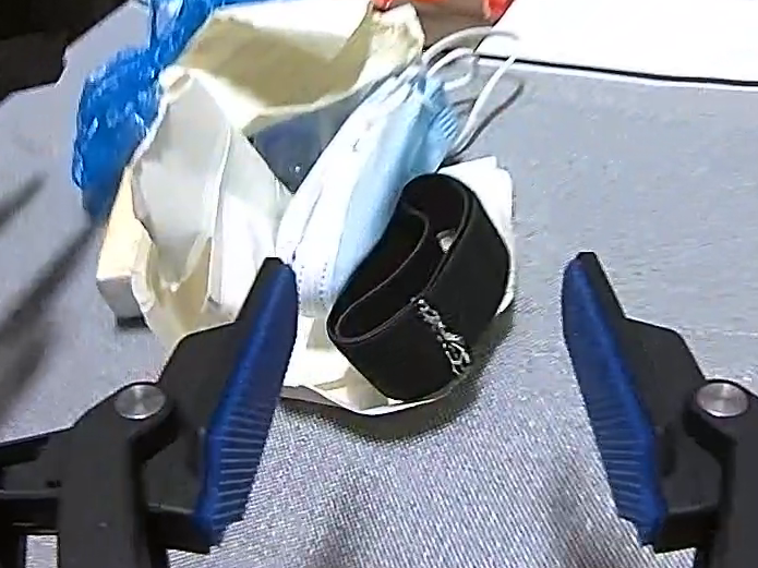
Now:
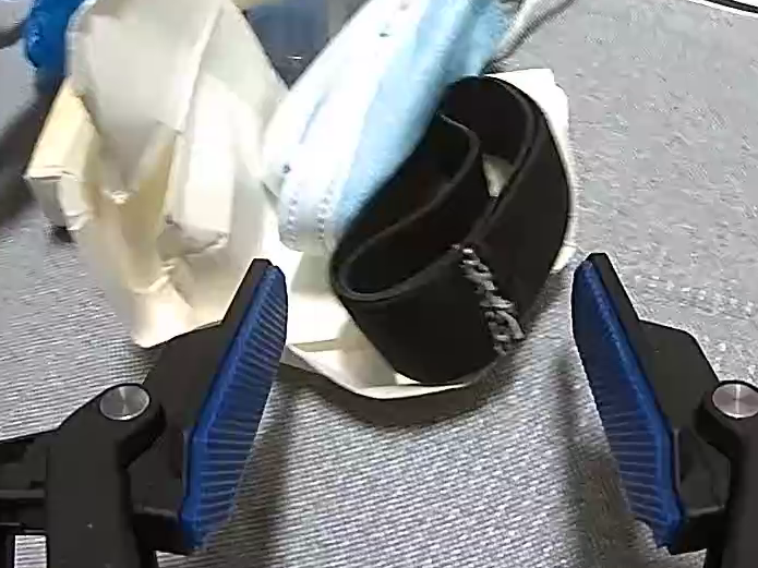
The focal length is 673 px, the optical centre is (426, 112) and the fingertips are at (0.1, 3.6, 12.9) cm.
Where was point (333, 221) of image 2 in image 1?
[329, 292]
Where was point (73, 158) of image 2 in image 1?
[139, 261]
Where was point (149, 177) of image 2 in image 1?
[193, 270]
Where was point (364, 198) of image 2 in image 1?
[349, 273]
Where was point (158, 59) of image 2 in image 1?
[192, 183]
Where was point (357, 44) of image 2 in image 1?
[337, 157]
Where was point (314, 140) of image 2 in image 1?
[312, 232]
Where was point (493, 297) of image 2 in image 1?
[444, 333]
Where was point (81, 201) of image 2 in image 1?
[147, 291]
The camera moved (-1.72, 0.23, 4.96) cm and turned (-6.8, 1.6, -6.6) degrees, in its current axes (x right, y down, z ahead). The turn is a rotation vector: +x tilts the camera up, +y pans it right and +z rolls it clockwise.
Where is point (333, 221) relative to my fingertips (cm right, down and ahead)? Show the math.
Match in image 1: (329, 292)
Lens distortion: too large to triangulate
Depth ≈ 13.2 cm
Right of the camera = (x − centre x) × depth ÷ focal length = (333 − 426) × 13.2 ÷ 673 = -1.8 cm
Down from the camera = (y − centre y) × depth ÷ focal length = (221 − 112) × 13.2 ÷ 673 = 2.1 cm
From the fingertips = (right, down, depth) − fingertips = (-1.8, 2.1, 13.2) − (0.1, 3.6, 12.9) = (-1.9, -1.5, 0.3) cm
Would closing now pinch that exact spot? maybe
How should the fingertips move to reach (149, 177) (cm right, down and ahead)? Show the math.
Match in image 1: (193, 270)
Lens distortion: too large to triangulate
Depth ≈ 12.0 cm
Right of the camera ≈ -5.3 cm
Down from the camera ≈ 1.2 cm
From the fingertips = (right, down, depth) − fingertips = (-5.3, 1.2, 12.0) − (0.1, 3.6, 12.9) = (-5.4, -2.4, -0.9) cm
Would closing now pinch that exact spot? no
